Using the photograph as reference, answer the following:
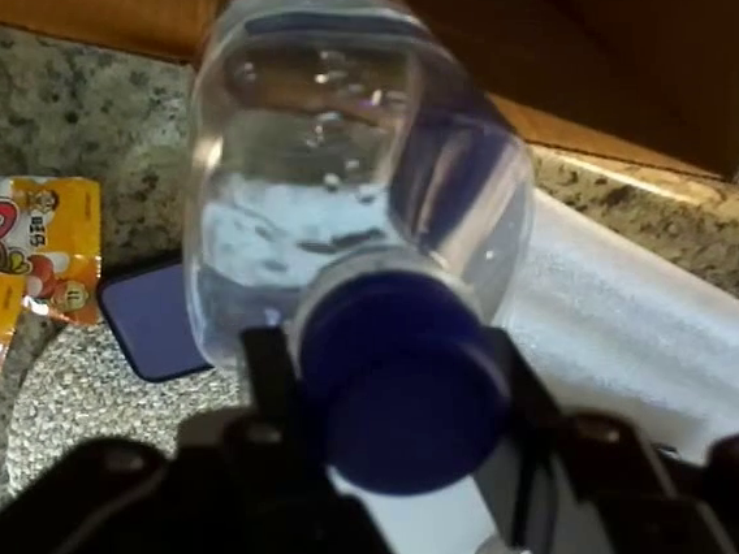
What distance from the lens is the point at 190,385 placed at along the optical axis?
1.736 feet

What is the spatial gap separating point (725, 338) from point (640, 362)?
0.141ft

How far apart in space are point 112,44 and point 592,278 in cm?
30.5

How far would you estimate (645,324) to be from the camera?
20.72 inches

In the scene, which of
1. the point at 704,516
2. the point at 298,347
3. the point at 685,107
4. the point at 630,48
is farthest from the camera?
the point at 630,48

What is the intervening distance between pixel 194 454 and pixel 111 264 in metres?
0.372

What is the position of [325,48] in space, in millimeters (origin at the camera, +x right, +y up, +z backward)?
(-9, 46, -196)

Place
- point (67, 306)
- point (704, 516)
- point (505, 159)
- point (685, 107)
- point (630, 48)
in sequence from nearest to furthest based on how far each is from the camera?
point (704, 516), point (505, 159), point (685, 107), point (630, 48), point (67, 306)

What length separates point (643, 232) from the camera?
1.687 feet

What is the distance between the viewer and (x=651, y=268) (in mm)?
514

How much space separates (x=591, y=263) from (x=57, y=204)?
0.267 m

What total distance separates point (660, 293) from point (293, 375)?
401 millimetres

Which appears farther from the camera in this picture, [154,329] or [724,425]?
[724,425]

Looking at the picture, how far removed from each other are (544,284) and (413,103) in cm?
32.8

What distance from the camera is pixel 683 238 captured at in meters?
0.521

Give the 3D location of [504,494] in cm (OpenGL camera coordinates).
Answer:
(2.0, -3.4, -15.1)

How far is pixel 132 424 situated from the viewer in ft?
1.777

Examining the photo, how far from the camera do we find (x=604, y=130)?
0.334 meters

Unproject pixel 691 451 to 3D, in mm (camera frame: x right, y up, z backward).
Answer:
(182, -102, -587)

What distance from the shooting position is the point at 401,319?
0.143 metres

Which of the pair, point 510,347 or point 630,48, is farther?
point 630,48

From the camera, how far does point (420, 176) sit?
0.605 feet

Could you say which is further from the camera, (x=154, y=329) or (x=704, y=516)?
(x=154, y=329)
